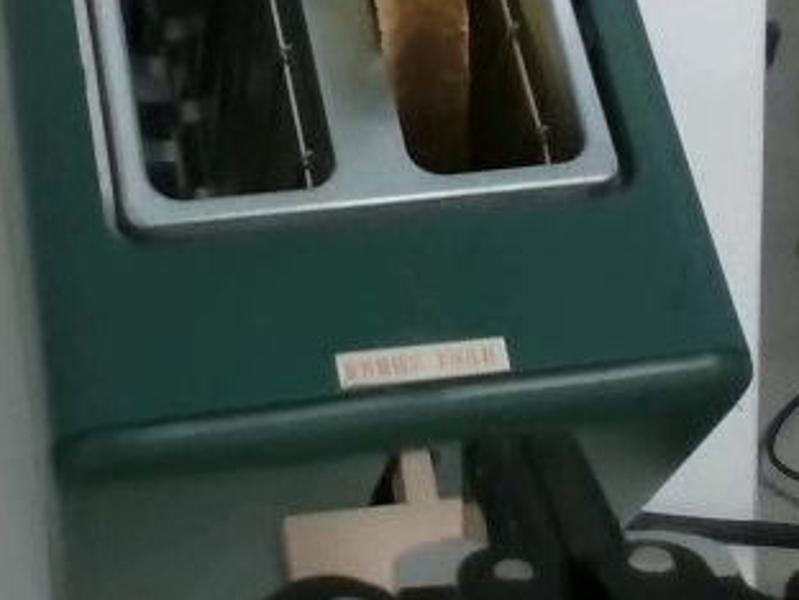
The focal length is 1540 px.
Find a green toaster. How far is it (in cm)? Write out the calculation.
Position in the image: (280, 308)
Opposite edges: (7, 195), (671, 121)
Span in the image = sqrt((671 - 7)**2 + (195 - 121)**2) = 668 px
True span ~ 12.2 cm
Distance = focal length * true span / span in the image = 1540 * 12.2 / 668 = 28.1 cm
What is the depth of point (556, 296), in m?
0.266
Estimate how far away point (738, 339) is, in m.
0.270
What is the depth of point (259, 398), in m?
0.253
